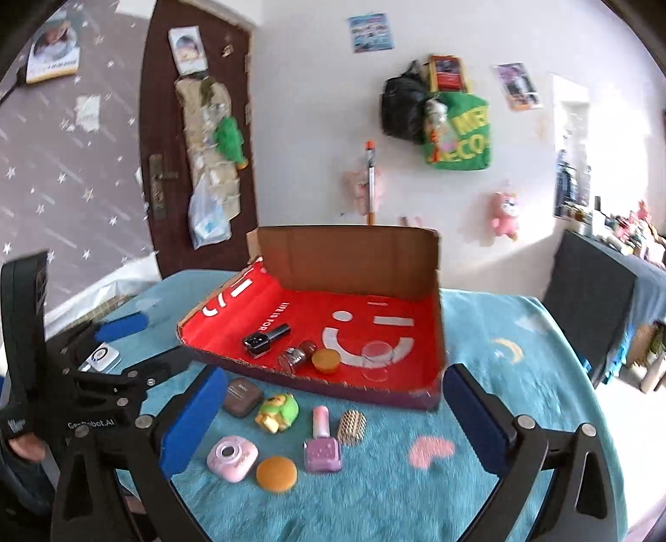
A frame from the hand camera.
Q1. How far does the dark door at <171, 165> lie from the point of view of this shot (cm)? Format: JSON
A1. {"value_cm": 85.4}

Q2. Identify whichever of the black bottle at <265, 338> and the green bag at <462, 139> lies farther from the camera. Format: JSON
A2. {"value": "green bag"}

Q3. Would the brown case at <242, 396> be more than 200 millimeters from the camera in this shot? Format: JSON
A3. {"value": true}

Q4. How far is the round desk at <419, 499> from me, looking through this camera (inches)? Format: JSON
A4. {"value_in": 6.0}

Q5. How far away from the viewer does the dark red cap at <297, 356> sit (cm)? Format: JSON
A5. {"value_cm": 31.6}

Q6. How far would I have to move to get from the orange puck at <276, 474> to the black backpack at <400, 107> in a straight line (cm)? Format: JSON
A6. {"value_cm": 121.8}

